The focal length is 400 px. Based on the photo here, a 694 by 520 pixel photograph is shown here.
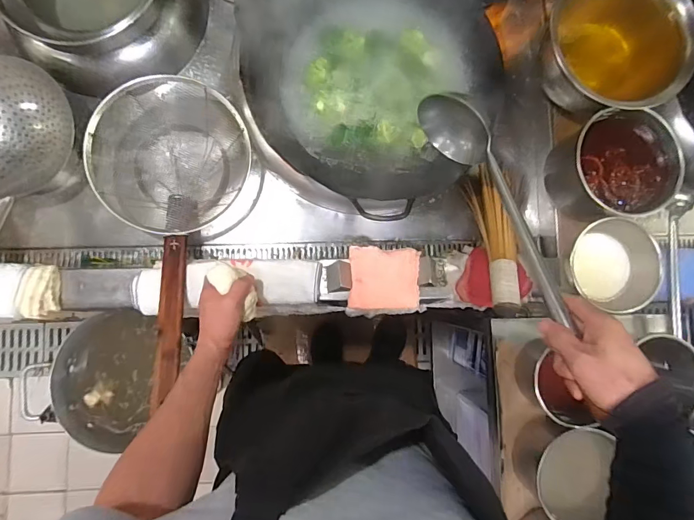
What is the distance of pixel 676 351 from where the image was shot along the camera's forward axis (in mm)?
754

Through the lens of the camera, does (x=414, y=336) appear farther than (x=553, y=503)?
Yes

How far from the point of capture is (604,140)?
27.52 inches

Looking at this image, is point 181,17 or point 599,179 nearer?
point 599,179

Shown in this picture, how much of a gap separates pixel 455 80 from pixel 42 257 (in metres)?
0.882

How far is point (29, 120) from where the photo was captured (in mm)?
778

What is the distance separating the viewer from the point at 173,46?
2.687 feet

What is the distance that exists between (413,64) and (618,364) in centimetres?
59.8

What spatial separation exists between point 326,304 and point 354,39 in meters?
0.491

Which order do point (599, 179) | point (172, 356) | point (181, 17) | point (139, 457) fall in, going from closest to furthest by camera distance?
point (139, 457)
point (172, 356)
point (599, 179)
point (181, 17)

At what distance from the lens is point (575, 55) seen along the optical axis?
832 mm

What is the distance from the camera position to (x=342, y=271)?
2.451ft

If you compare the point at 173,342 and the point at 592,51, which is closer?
the point at 173,342

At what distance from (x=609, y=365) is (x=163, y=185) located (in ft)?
2.666

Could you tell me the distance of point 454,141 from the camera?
0.663m

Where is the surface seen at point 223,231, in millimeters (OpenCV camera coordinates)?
(-258, -61, 834)

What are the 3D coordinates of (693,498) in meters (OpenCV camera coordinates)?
(0.303, 0.209, 0.353)

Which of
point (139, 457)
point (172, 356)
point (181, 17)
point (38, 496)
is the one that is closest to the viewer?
point (139, 457)

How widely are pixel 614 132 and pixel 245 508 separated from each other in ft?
2.560

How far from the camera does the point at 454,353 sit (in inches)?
51.60

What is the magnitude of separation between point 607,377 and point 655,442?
67 millimetres

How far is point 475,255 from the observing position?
785 millimetres

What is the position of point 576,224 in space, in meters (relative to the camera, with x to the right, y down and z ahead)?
(0.434, -0.068, 0.756)
